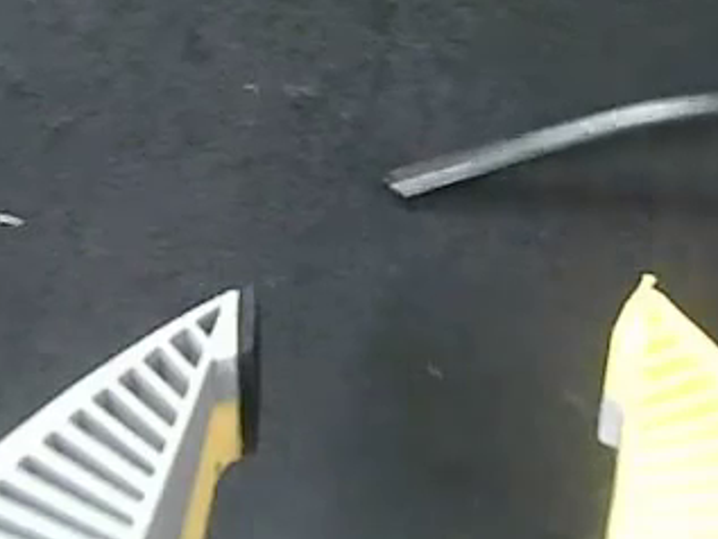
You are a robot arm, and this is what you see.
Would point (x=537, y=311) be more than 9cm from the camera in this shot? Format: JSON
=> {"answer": true}
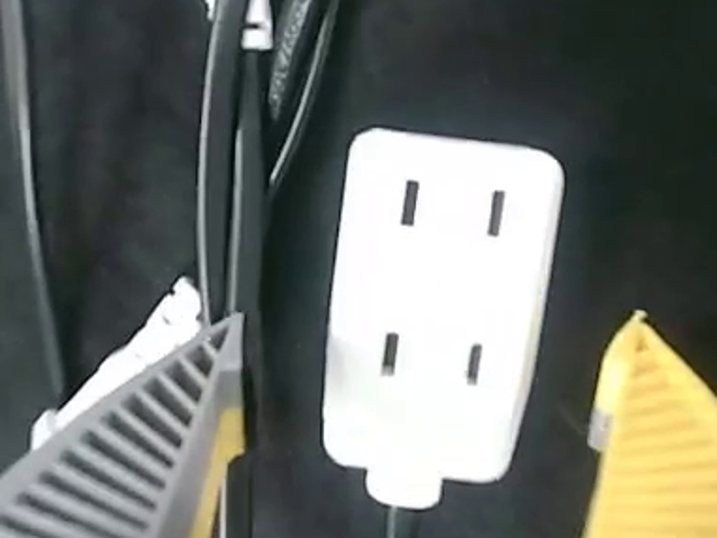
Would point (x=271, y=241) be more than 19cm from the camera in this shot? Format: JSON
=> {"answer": false}
